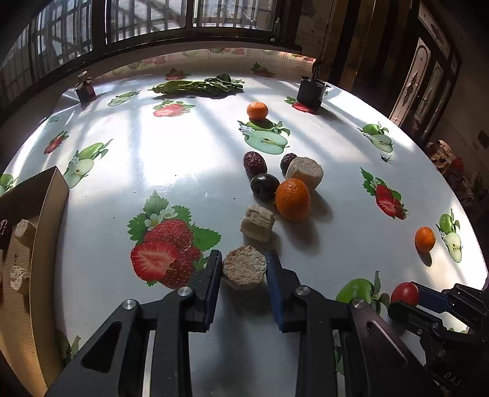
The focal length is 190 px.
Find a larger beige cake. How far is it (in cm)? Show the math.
Pixel: (304, 172)
Edge pixels: (289, 164), (321, 180)
Size in the image = √((321 - 289)² + (180 - 164)²) = 36 px
Actual size ≈ 3.3 cm
Distance = focal length · actual size / size in the image = 190 · 3.3 / 36 = 17.4 cm
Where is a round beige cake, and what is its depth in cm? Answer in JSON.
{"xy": [243, 265], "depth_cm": 11.4}
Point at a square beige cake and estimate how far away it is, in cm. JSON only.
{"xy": [258, 222], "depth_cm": 13.3}
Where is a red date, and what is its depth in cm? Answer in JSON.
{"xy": [254, 163], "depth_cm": 17.8}
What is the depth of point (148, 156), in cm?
19.4
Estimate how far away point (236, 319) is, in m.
0.108
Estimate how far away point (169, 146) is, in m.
0.208
